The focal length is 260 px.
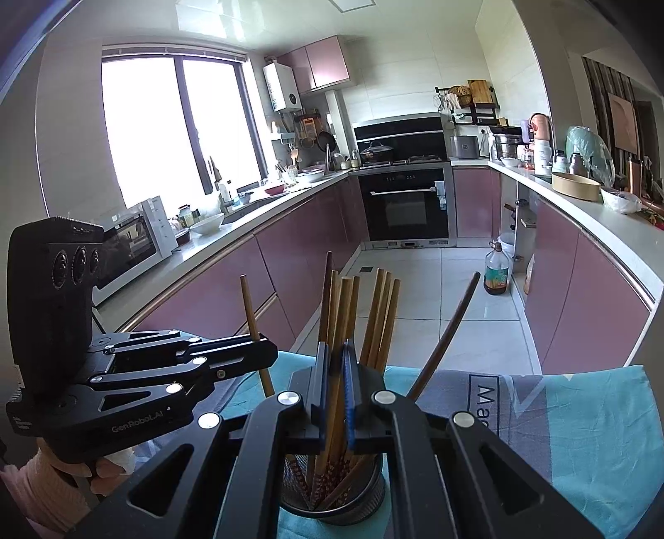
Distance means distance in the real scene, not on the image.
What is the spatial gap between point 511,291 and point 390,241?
1265mm

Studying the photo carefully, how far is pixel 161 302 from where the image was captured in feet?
2.18

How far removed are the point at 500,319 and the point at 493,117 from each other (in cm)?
202.4

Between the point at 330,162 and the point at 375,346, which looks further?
the point at 330,162

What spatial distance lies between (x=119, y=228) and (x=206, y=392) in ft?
2.96

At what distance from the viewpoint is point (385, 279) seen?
153 mm

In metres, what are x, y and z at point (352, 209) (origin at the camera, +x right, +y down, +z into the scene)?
(0.174, -0.726, 2.302)

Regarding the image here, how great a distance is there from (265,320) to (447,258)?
5.274ft

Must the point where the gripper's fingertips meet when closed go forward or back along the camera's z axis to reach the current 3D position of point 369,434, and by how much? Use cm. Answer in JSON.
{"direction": "back", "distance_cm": 6.5}

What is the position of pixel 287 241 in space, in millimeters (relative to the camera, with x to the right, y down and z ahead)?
(-249, -245, 1350)

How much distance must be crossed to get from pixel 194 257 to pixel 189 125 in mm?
1308

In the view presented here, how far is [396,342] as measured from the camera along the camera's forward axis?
53.85 inches

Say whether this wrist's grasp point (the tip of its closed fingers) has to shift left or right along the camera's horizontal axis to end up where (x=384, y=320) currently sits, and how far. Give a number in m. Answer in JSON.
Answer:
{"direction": "right", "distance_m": 0.030}

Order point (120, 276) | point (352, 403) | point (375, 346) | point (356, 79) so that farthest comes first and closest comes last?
point (356, 79), point (120, 276), point (375, 346), point (352, 403)

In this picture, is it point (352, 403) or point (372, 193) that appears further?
point (372, 193)

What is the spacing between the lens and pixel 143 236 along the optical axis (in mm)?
724

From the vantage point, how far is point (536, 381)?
0.22 meters

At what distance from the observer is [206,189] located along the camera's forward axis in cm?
157.9

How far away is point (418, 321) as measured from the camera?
1.47m

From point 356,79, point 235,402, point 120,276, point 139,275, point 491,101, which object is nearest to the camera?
point 235,402

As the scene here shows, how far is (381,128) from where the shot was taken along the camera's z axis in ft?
7.16

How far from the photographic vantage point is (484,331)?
48.97 inches

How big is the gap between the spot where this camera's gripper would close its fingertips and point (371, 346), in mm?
36

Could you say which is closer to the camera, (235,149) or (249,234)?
(249,234)

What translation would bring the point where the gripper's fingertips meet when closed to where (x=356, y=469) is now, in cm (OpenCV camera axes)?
(1.5, 9.6, 2.0)

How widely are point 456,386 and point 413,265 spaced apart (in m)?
1.90

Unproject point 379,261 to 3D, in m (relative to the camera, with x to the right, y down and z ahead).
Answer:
(0.415, -0.224, 2.250)
